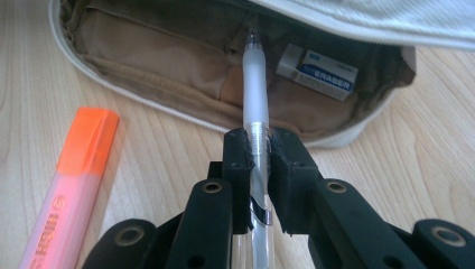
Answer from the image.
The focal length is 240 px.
Operator: Looking at the picture, what's the actual width of the eraser? A rough figure will do. Reply in plain English.
Robot: Just about 19 millimetres.
Operator: please estimate depth for the eraser
A rough figure will do. Reply in plain English.
Robot: Somewhere near 133 millimetres.
Operator: Give me the longest visible dimension of the eraser. A rough figure will do. Reply in plain English.
Robot: Around 42 millimetres long.
Operator: The highlighter or the pen, which one's closer? Reply in plain English.
Robot: The pen is nearer the lens.
